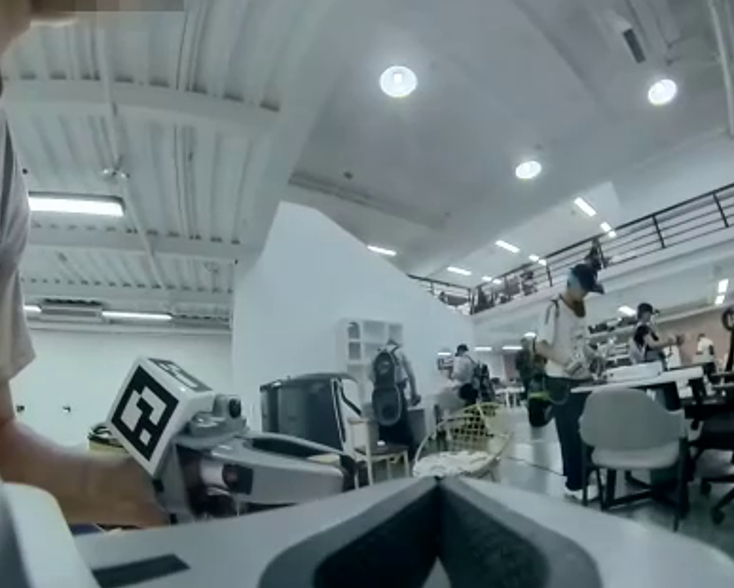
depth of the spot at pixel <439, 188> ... 6.5 m.
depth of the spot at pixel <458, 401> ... 3.7 m.
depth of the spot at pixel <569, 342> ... 1.5 m.
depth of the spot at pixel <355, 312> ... 3.9 m.
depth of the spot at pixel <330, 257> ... 4.0 m.
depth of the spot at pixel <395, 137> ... 5.2 m.
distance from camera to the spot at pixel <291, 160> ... 1.9 m.
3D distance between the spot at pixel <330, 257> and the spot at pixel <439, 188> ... 3.8 m.
